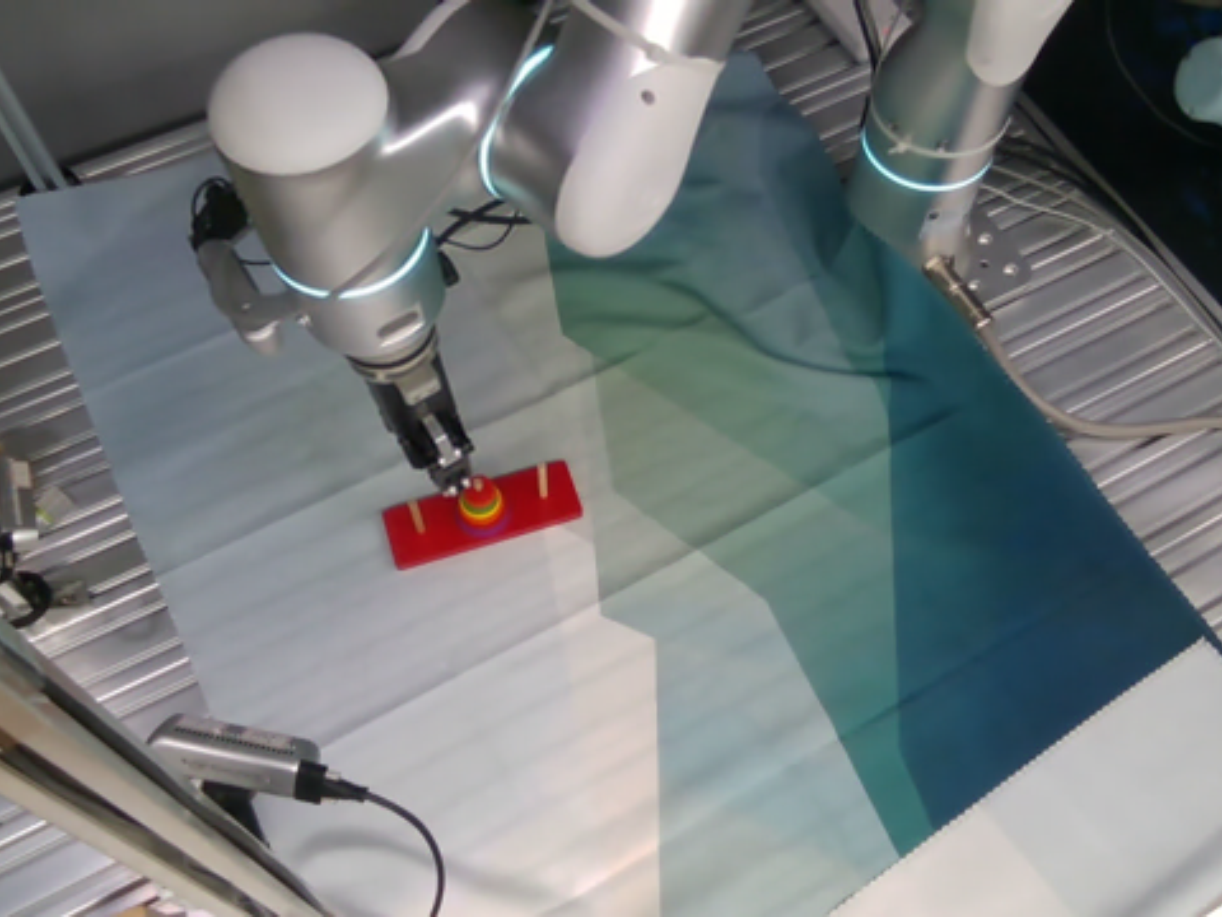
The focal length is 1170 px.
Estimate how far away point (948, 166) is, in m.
1.062
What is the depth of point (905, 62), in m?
1.000
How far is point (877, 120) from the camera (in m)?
1.066
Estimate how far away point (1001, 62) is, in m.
0.953
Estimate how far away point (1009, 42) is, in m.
0.928
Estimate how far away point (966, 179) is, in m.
1.088
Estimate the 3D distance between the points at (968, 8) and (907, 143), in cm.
16.3
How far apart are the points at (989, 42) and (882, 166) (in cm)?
18.7
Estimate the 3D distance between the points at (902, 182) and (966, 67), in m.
0.147
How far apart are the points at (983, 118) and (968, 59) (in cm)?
7.9
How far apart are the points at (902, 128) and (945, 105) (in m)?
0.051
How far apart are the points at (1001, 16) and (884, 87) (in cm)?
15.5
